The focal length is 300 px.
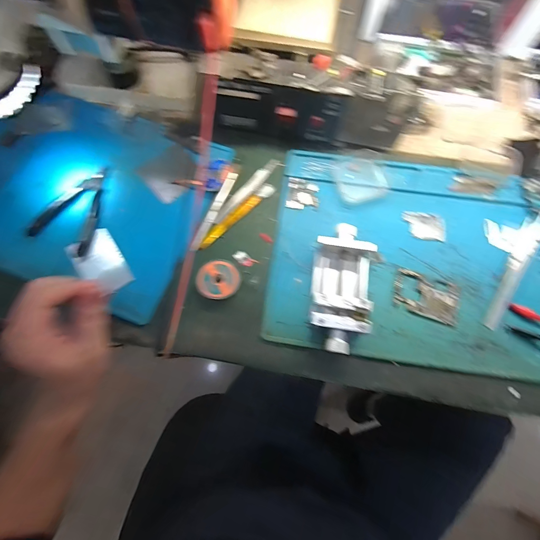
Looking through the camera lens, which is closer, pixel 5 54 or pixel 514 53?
pixel 5 54

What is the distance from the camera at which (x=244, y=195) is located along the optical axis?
373mm

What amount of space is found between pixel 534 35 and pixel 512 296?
377 mm

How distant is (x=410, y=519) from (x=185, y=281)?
700 mm

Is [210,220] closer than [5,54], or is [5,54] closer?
[5,54]

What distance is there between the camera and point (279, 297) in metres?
0.331

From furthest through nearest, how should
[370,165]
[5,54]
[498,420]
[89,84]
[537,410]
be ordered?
[498,420]
[89,84]
[370,165]
[537,410]
[5,54]

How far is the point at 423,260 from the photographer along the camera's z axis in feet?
1.140

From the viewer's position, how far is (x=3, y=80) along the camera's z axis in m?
0.220

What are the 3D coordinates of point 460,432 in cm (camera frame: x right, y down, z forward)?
(39.4, 33.7, 61.2)

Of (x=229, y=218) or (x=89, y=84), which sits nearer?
(x=229, y=218)

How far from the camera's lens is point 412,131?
1.326ft

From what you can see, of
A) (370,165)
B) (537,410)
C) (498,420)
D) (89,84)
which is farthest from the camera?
(498,420)

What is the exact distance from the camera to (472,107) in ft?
1.331

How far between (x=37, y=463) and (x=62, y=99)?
17.42 inches

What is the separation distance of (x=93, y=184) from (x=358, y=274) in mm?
343

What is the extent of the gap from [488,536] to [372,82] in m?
1.448

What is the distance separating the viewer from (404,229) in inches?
14.03

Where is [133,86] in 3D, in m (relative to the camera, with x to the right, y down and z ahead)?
(-0.187, -0.251, 0.404)

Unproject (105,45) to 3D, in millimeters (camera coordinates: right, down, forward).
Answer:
(-176, -240, 317)

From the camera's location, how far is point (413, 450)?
26.56 inches

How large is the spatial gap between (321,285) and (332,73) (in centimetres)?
22.9

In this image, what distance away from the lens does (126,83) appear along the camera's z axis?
39.8cm
